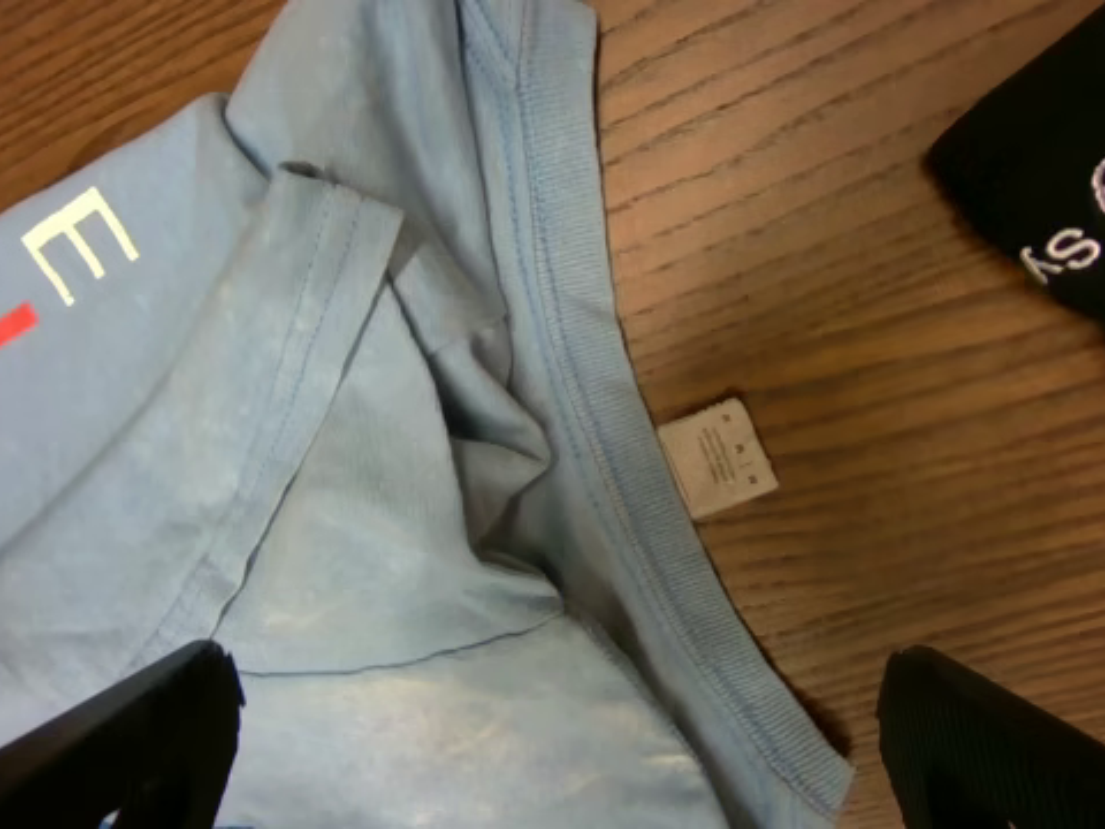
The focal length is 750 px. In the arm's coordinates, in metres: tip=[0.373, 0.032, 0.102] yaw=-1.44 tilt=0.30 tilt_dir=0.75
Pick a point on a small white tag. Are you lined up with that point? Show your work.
Small white tag: pixel (710, 440)
Spot straight below the gripper: (632, 466)
Offset right in the image ~ 0.020 m
Offset up in the image ~ 0.008 m
Image right, in the arm's axes = (cos(yaw), sin(yaw)) = (cos(-1.44), sin(-1.44)) = (0.130, -0.991)
Image up, in the arm's axes = (-sin(yaw), cos(yaw)) = (0.991, 0.130)
Move = offset right * image right + offset up * image up = 0.020 * (0.130, -0.991) + 0.008 * (0.991, 0.130) = (0.011, -0.019) m
Target = tip + move = (0.373, 0.032) + (0.011, -0.019) = (0.384, 0.013) m
Distance to move = sqrt(0.011**2 + (-0.019)**2) = 0.022 m
Lined up (within 0.02 m)? 0.022 >= 0.02, so no
